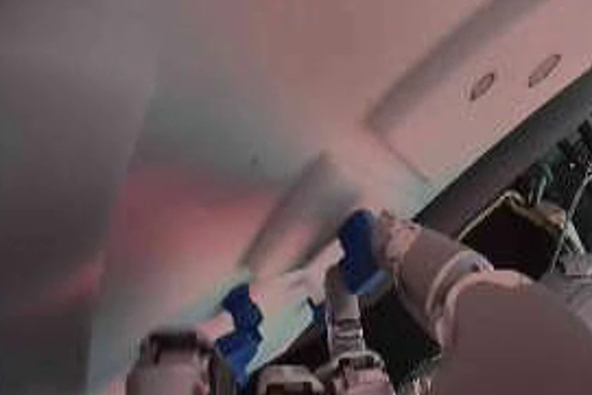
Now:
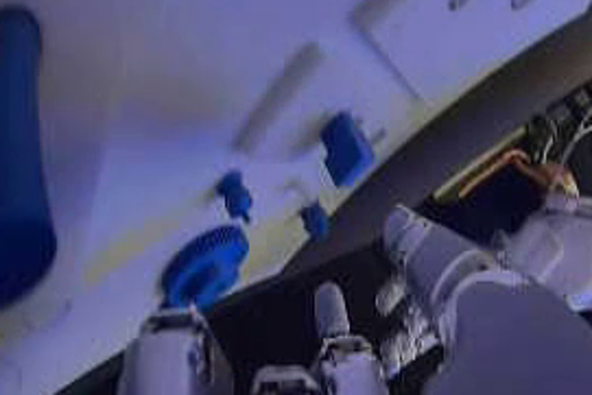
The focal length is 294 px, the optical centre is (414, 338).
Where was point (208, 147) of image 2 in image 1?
[211, 272]
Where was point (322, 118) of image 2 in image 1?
[332, 224]
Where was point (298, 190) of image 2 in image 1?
[306, 286]
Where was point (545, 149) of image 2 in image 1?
[538, 189]
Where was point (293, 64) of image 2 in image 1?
[301, 177]
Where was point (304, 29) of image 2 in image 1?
[313, 140]
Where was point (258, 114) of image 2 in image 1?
[264, 232]
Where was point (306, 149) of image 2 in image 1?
[315, 253]
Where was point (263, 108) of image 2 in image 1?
[269, 225]
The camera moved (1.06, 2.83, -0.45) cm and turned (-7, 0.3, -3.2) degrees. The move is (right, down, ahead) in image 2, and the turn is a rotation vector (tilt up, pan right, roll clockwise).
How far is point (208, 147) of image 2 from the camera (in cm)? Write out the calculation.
Match in image 1: (211, 272)
Lens distortion: too large to triangulate
Estimated depth: about 9.4 cm
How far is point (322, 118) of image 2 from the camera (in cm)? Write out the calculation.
Match in image 1: (332, 224)
Lens distortion: too large to triangulate
Estimated depth: about 12.7 cm
